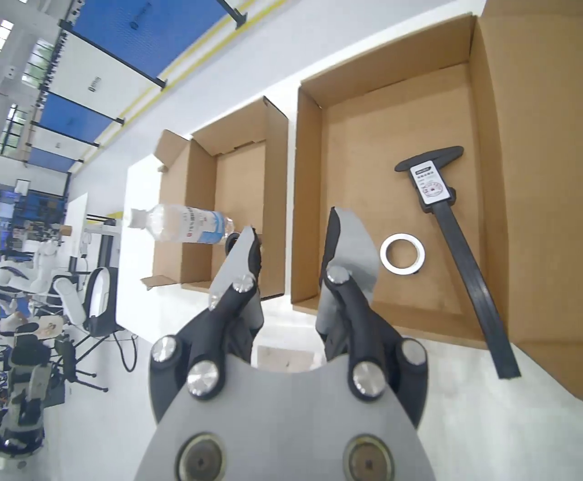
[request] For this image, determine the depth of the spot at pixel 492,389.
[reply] 20.8 cm
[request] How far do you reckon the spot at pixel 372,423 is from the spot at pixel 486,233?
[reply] 25.8 cm
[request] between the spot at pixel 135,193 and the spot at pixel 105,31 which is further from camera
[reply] the spot at pixel 105,31
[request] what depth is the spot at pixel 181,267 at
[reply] 43.7 cm
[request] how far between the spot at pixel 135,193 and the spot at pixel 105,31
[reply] 262.0 cm
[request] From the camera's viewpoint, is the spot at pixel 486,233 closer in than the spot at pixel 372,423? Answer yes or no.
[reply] no
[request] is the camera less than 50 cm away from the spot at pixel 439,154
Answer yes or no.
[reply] yes
